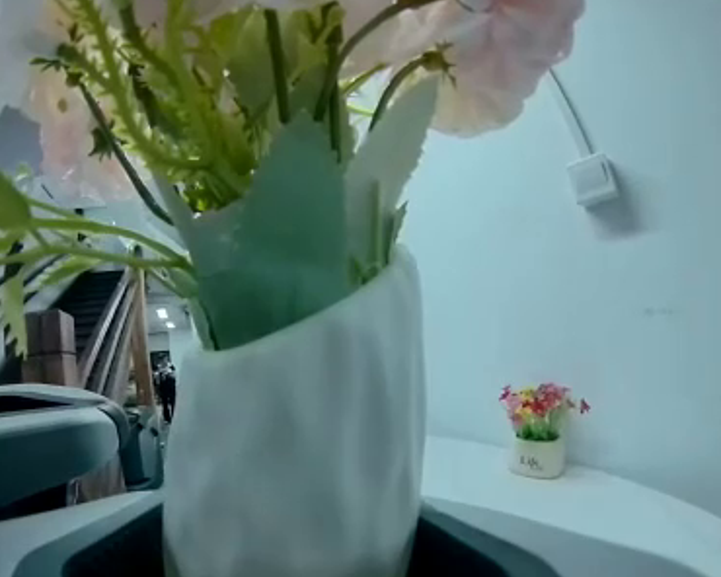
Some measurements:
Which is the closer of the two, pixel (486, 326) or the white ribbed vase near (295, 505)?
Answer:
The white ribbed vase near (295, 505) is closest.
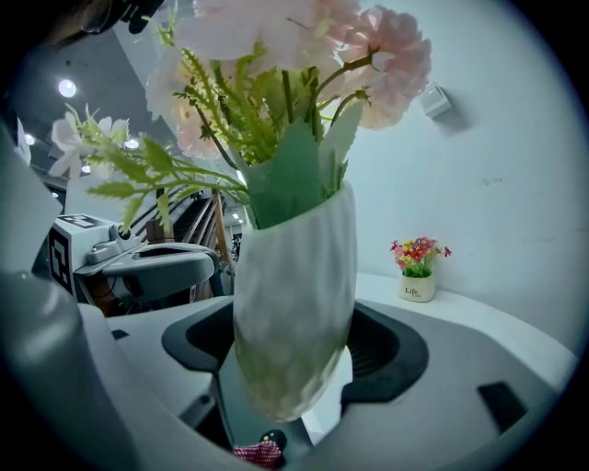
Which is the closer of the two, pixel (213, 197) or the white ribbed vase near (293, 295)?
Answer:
The white ribbed vase near (293, 295) is closest.
